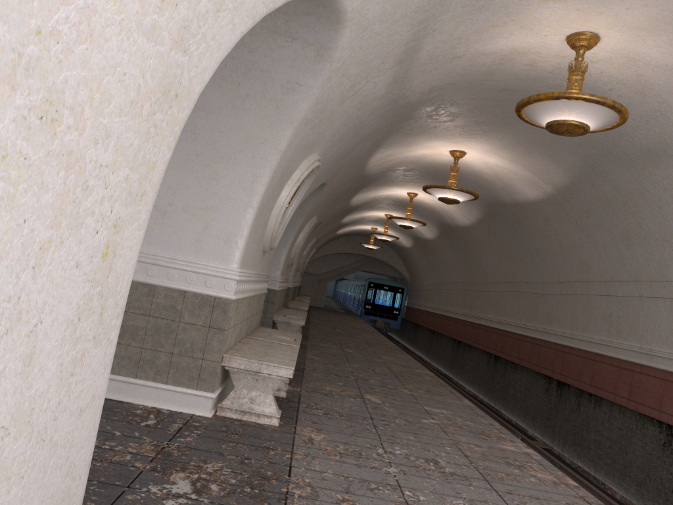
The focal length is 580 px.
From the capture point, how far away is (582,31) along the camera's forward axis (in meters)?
5.43

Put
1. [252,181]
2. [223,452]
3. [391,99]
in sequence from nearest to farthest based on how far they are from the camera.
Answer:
[223,452], [252,181], [391,99]

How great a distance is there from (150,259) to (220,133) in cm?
119

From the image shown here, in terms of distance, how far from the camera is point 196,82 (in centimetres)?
212

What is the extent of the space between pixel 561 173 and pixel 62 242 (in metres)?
8.90

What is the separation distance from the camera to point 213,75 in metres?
4.33

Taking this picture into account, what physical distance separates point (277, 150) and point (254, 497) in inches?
103

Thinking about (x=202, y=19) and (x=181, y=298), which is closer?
(x=202, y=19)

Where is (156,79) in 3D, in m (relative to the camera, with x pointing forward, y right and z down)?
(1.75, -0.54, -0.52)

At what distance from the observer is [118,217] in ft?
5.96

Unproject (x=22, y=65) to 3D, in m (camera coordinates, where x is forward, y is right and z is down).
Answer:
(1.10, -0.59, -0.35)

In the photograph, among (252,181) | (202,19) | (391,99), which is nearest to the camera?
(202,19)

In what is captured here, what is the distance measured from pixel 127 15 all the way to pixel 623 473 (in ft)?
31.1

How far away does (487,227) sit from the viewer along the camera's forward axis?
14.4 metres

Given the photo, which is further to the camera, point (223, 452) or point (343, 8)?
point (223, 452)

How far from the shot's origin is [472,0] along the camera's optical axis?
461 centimetres

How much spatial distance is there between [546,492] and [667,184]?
4.57 meters

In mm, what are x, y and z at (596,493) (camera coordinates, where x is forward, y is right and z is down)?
(7944, 3543, 3283)

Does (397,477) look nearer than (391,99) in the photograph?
Yes

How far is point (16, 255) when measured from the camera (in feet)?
4.15

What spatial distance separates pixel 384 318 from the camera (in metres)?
30.0

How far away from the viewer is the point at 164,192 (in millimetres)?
4825

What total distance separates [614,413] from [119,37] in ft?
31.8
